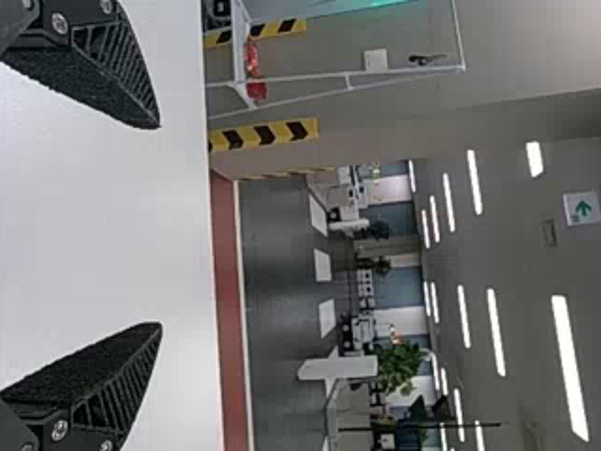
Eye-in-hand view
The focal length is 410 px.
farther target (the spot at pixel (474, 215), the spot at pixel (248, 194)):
The spot at pixel (474, 215)
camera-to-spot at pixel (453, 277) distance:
8.8 metres
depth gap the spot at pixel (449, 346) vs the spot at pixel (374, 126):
6.8 metres
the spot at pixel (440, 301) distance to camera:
9.3 metres
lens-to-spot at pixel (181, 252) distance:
0.6 metres
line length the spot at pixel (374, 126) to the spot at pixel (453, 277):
7.3 metres
